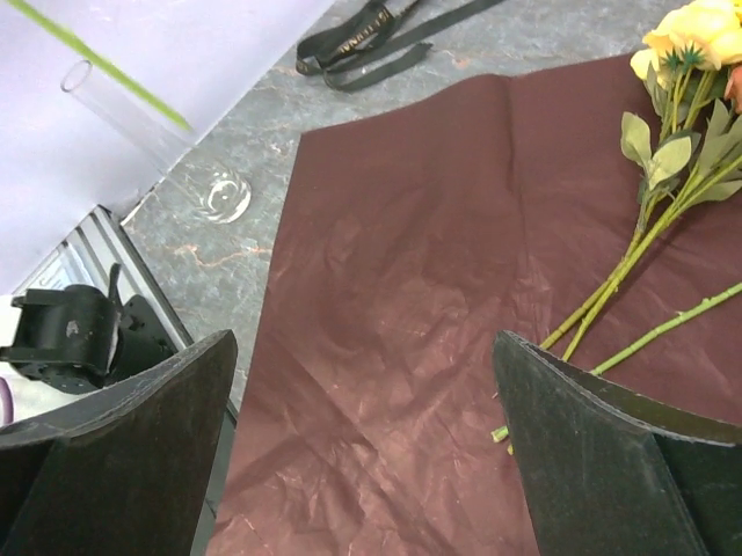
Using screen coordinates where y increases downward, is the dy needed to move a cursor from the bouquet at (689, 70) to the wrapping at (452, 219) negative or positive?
Positive.
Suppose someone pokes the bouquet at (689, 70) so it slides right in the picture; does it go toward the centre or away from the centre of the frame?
Away from the centre.
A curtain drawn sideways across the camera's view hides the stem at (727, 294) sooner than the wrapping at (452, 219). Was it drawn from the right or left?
Right.
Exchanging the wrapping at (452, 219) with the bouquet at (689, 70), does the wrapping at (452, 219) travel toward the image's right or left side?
Right.
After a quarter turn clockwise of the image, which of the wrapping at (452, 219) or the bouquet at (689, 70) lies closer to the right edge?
The bouquet.
